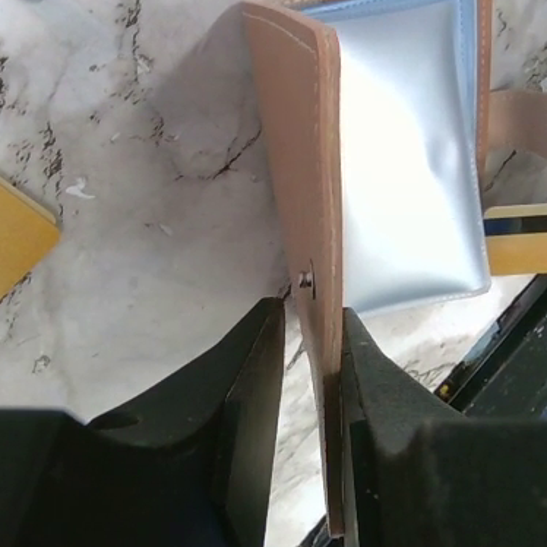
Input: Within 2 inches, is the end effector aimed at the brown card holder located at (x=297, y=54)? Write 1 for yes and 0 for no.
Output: 0
